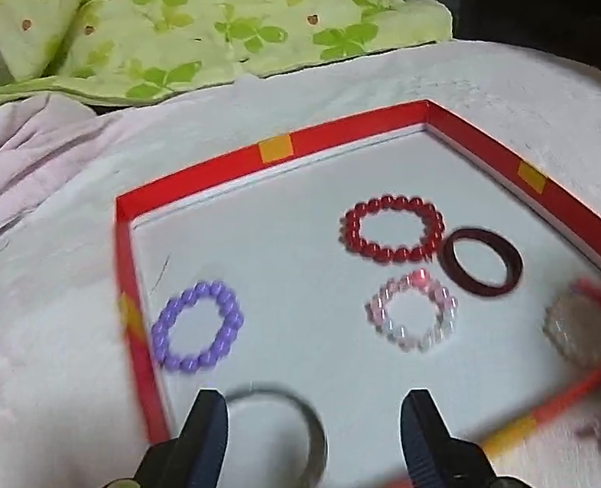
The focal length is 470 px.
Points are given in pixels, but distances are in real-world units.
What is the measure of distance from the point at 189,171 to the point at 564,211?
25.9 cm

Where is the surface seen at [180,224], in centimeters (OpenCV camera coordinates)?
(-8.4, -1.4, 32.3)

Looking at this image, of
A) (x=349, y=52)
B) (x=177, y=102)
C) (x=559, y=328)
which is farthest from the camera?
(x=349, y=52)

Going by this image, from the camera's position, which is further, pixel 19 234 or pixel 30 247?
pixel 19 234

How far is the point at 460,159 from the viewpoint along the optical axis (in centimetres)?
34.6

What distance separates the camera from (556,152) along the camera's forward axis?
0.356 meters

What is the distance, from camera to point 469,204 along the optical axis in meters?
0.300

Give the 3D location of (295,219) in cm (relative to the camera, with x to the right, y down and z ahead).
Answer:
(-0.3, -1.6, 30.8)

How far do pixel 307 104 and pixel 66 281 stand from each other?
11.68 inches

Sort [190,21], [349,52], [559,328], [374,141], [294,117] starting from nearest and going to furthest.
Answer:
[559,328] → [374,141] → [294,117] → [349,52] → [190,21]

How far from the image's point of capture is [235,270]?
27.8 cm

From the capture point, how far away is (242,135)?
0.441m

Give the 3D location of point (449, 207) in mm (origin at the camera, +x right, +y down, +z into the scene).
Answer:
(98, -25, 299)

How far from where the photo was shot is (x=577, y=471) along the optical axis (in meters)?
0.159

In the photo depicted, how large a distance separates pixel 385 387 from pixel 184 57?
570 millimetres

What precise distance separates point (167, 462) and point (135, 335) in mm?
149

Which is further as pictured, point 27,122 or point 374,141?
point 27,122

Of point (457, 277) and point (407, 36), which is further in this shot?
point (407, 36)

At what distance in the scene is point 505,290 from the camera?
0.236 metres

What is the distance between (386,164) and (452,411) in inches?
8.04

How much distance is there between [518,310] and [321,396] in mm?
113

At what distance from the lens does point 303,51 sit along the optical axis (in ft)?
1.980

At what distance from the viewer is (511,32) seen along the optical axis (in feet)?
3.064
